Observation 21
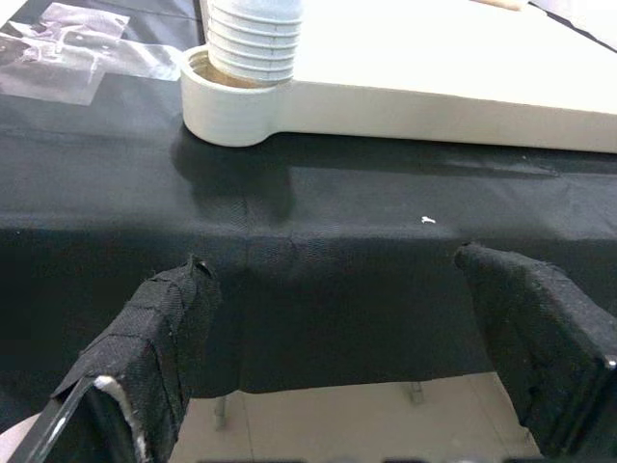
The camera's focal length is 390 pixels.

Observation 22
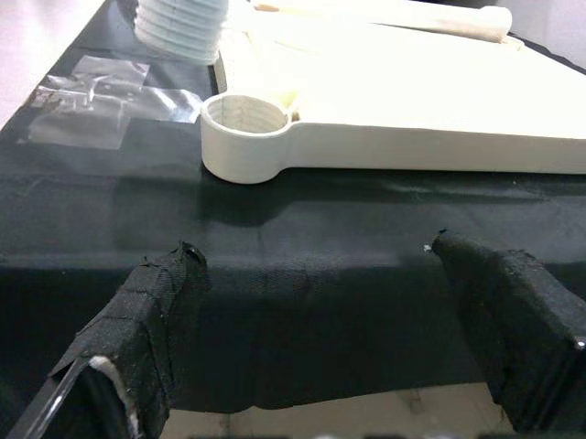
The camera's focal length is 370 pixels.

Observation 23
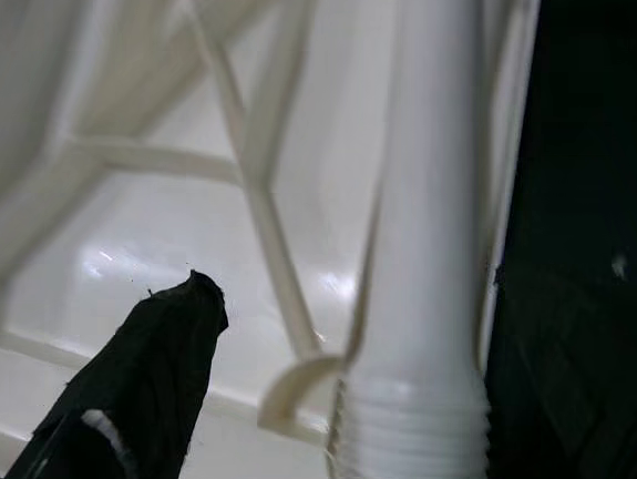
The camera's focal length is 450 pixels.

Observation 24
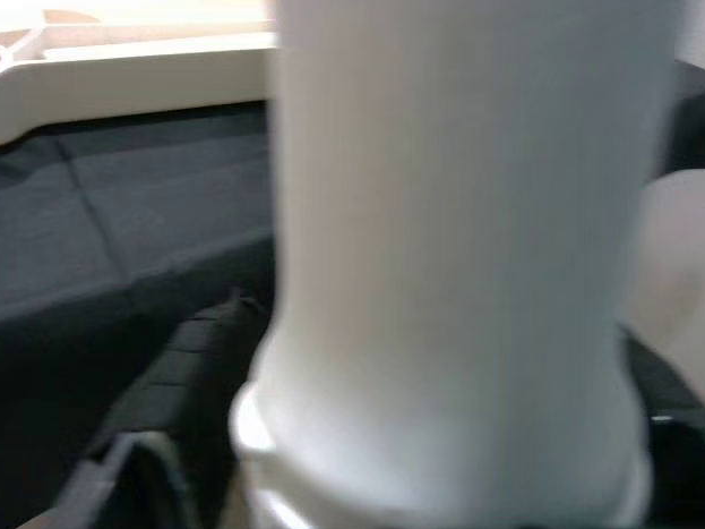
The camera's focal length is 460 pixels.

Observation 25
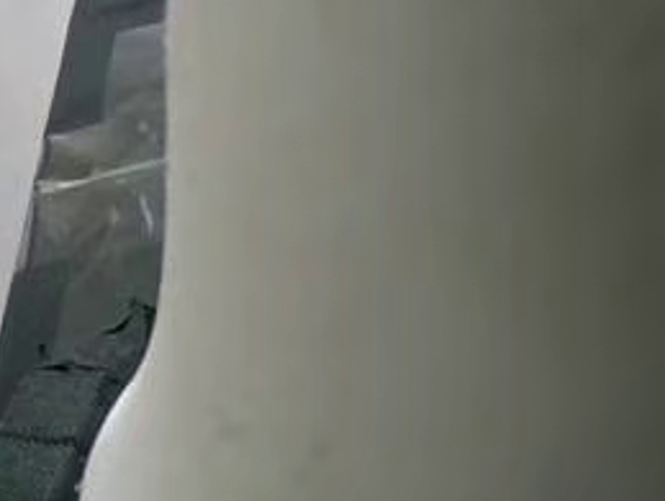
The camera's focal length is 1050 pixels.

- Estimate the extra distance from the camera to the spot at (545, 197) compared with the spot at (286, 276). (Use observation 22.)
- The extra depth of the spot at (545, 197) over the spot at (286, 276) is 10.8 cm.
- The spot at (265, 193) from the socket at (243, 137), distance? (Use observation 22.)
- The distance separating the spot at (265, 193) and the socket at (243, 137) is roughly 3.6 cm.
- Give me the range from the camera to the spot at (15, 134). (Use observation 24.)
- The spot at (15, 134) lies at roughly 23.1 cm from the camera.
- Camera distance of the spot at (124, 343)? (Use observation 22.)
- From where the picture was taken, the spot at (124, 343) is about 6.2 cm away.
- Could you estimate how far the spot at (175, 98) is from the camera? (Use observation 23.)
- The estimated depth of the spot at (175, 98) from the camera is 22.1 cm.
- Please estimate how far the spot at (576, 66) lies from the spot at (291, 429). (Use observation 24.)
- The segment joining the spot at (576, 66) and the spot at (291, 429) has a length of 5.7 cm.
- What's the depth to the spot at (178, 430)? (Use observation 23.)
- Looking through the camera, the spot at (178, 430) is about 7.6 cm away.
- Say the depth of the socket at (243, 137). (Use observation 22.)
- The socket at (243, 137) is at a depth of 19.6 cm.
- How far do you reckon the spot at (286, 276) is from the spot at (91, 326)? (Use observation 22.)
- The Euclidean distance from the spot at (286, 276) to the spot at (91, 326) measures 11.9 cm.
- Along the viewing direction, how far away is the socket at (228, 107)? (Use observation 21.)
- The distance from the camera to the socket at (228, 107) is 20.6 cm.
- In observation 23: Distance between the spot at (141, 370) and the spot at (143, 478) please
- Going straight from the spot at (141, 370) to the spot at (143, 478) covers 1.6 cm.
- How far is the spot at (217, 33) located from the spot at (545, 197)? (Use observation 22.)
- The 3D distance between the spot at (217, 33) and the spot at (545, 197) comes to 26.9 cm.
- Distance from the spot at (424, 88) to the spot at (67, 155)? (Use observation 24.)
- The Euclidean distance from the spot at (67, 155) to the spot at (424, 88) measures 23.0 cm.
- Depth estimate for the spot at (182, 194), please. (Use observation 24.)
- Along the camera's viewing axis, the spot at (182, 194) is 21.2 cm out.
